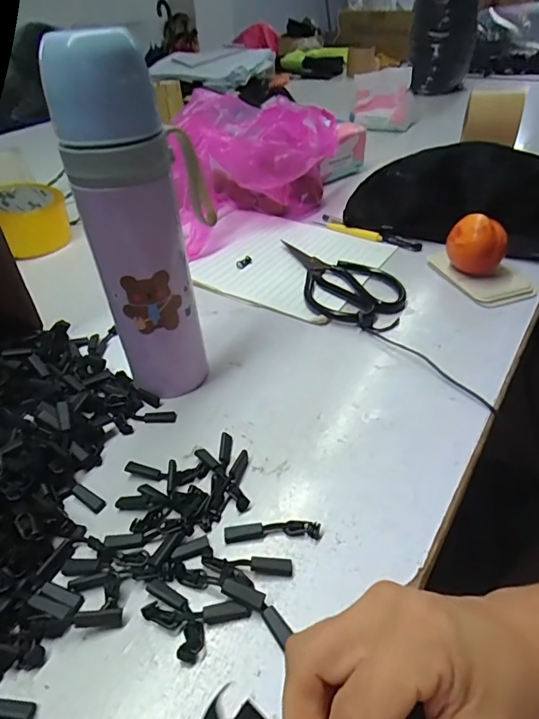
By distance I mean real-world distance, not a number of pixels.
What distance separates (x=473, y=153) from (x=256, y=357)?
371 mm

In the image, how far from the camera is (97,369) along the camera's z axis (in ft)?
1.33

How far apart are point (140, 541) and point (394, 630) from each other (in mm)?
169

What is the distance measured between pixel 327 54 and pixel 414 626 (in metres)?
1.74

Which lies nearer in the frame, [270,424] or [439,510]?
[439,510]

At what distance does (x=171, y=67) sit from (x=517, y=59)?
3.181ft

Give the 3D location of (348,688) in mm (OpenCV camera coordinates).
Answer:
(28, 115, 161)

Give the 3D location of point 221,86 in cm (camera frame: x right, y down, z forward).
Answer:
(-11.9, -67.8, 114.3)

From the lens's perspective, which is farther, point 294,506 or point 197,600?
point 294,506

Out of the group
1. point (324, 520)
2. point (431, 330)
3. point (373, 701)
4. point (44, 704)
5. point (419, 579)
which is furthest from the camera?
point (431, 330)

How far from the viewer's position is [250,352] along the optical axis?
16.66 inches

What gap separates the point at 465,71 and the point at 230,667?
1.40m

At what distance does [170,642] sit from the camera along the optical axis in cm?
24.0

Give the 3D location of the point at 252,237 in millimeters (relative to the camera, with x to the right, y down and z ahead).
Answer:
(-22, -155, 586)

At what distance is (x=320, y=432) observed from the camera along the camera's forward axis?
0.35 m

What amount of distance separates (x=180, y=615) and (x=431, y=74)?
4.305ft

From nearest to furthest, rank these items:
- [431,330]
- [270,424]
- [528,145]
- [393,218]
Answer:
[270,424] < [431,330] < [393,218] < [528,145]

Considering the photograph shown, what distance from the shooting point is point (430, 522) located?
0.28m

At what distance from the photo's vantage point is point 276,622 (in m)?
0.24

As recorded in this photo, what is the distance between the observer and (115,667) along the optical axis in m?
0.23

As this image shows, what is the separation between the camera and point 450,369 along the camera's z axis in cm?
38.0

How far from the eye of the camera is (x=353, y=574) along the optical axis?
0.861 feet

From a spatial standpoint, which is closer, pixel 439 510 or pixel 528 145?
pixel 439 510
